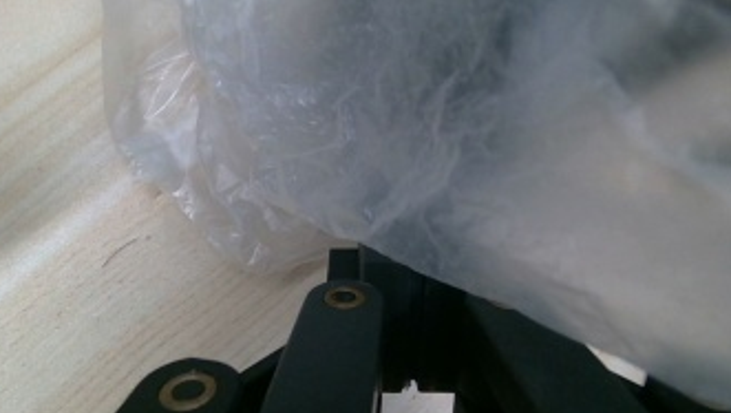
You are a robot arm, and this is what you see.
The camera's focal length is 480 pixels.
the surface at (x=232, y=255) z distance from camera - 0.11 meters
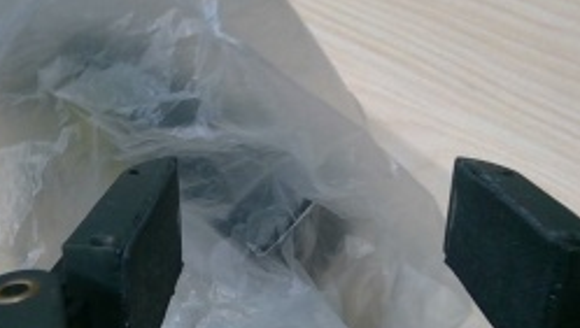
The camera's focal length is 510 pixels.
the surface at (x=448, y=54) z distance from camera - 0.28 meters
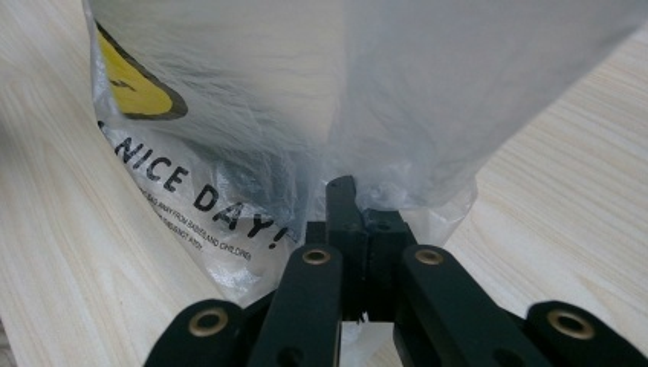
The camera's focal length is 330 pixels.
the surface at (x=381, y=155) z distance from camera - 0.16 meters
